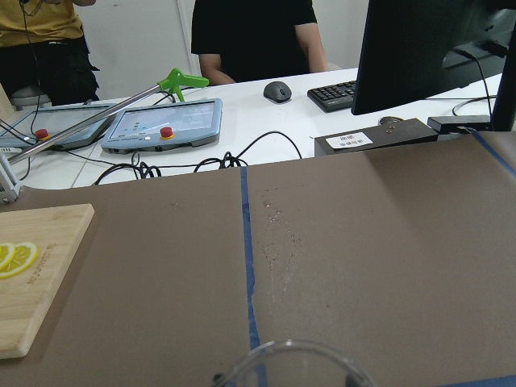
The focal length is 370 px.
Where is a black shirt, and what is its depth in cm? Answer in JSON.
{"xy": [251, 34], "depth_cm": 144.3}
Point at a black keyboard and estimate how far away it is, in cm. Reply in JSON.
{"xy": [334, 97], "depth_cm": 103.9}
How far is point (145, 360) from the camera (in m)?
0.367
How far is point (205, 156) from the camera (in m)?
0.879
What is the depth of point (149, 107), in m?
1.070
